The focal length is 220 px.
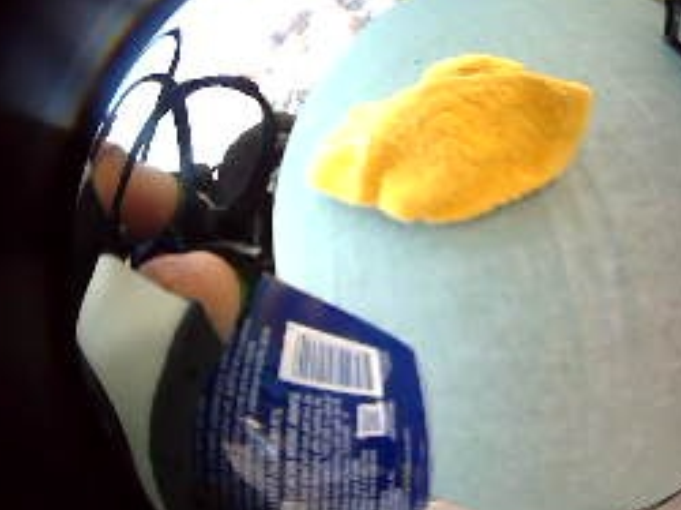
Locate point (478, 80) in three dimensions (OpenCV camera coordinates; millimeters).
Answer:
(56, -87, 71)

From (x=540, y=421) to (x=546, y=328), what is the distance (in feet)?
0.25

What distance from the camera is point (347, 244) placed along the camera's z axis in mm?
243

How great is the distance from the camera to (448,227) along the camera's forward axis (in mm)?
154

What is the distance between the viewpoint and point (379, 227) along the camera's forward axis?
20.8cm

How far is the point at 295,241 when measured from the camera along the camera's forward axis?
0.34 m

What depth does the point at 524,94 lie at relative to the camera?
2.36 inches

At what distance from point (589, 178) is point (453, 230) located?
0.11m

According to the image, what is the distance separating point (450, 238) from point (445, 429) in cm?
16.7

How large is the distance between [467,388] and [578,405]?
0.289 feet

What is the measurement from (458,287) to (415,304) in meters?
0.04

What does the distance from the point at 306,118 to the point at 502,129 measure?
0.40 meters

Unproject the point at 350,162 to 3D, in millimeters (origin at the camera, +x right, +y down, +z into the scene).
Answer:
(5, -86, 200)

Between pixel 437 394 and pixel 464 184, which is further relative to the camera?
pixel 437 394

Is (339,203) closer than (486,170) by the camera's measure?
No

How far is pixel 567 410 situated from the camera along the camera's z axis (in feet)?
0.22

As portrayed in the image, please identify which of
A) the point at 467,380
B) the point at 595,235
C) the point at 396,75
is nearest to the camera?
the point at 595,235

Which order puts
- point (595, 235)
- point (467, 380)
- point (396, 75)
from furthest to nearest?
point (396, 75) > point (467, 380) > point (595, 235)

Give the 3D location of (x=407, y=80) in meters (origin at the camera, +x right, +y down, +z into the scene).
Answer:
(0.055, -0.195, 0.192)

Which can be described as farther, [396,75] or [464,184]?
[396,75]

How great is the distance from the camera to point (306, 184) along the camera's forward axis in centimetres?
33.1

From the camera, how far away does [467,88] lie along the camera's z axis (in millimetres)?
77

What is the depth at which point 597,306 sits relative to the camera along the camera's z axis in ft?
0.21
